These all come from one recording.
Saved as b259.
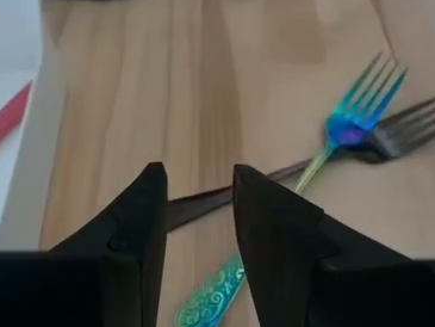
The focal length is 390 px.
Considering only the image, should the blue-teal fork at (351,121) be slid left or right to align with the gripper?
left
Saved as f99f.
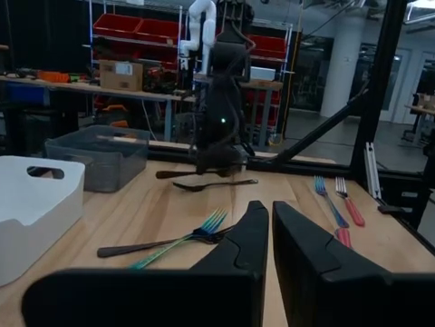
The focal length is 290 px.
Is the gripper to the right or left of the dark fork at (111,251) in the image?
right
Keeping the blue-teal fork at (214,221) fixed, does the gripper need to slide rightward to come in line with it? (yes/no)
no
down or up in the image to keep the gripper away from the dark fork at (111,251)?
up
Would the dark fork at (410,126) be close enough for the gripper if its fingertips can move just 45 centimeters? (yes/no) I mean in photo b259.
yes
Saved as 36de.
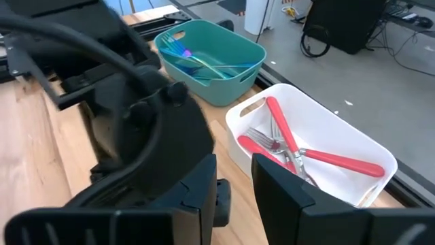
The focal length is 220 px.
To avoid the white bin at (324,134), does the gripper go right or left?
left
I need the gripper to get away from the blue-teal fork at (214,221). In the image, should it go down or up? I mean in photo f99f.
up
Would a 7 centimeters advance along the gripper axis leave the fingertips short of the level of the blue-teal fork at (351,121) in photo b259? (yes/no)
yes
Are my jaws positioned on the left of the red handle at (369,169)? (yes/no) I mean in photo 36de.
yes
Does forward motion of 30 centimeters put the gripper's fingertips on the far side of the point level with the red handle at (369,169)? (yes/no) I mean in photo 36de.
yes
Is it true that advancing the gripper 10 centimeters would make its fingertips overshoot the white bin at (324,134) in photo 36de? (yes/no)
no
